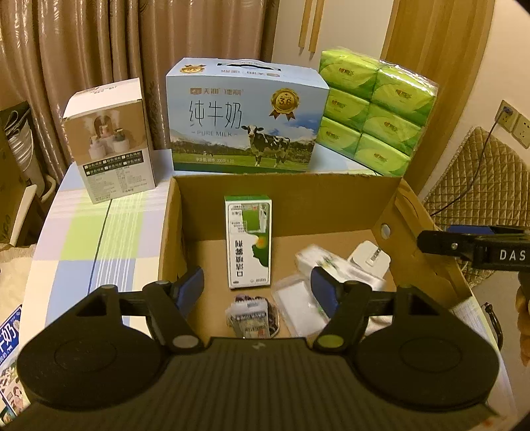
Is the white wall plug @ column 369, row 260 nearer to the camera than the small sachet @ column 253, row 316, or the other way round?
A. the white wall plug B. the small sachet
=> B
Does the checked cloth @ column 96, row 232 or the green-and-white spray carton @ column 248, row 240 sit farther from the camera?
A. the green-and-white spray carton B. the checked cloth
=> B
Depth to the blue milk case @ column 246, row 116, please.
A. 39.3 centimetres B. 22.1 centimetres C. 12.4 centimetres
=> A
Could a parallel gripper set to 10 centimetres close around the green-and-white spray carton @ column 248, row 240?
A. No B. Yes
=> B
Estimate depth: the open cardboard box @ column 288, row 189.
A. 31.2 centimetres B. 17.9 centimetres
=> A
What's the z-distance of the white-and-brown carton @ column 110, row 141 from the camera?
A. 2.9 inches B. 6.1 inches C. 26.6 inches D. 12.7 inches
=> D
